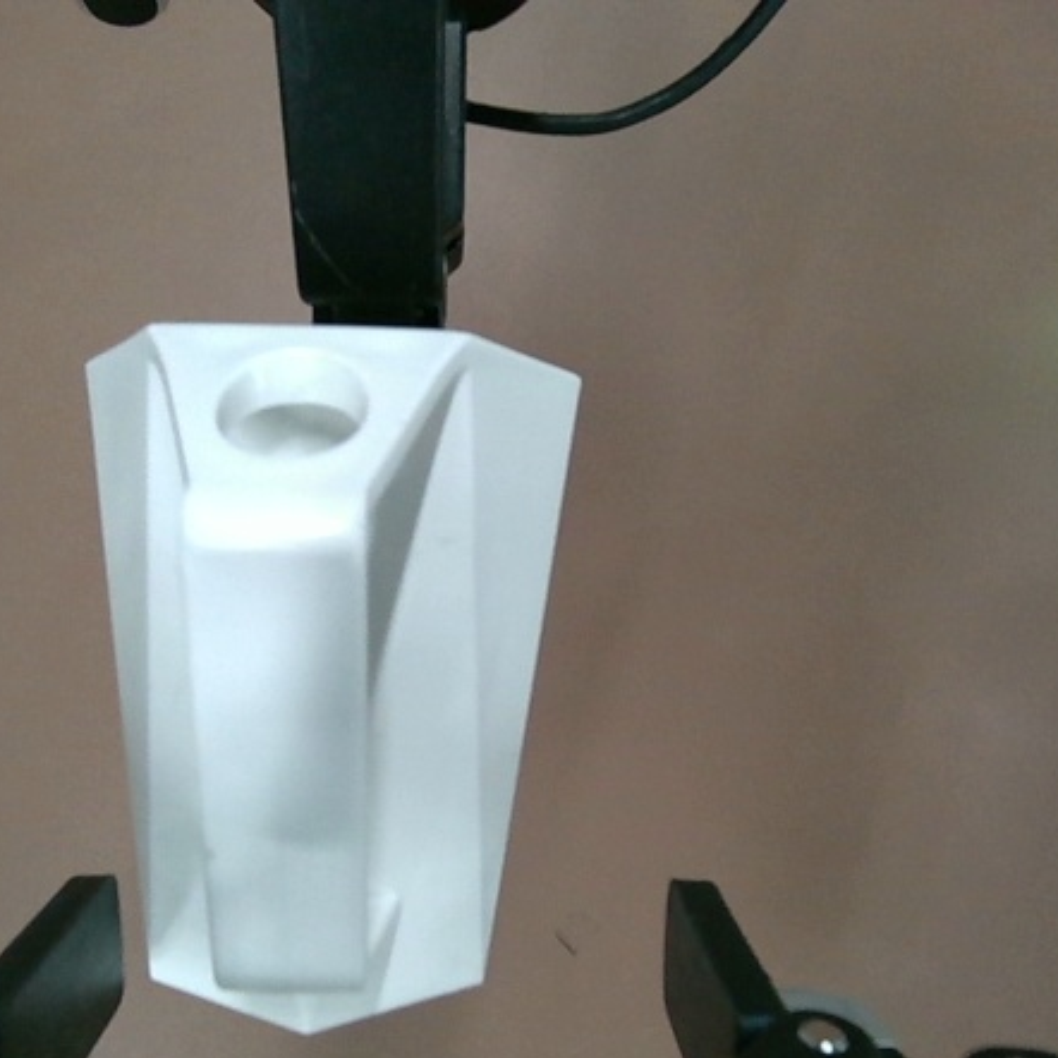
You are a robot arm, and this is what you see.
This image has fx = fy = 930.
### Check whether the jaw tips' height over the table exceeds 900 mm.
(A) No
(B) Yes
A

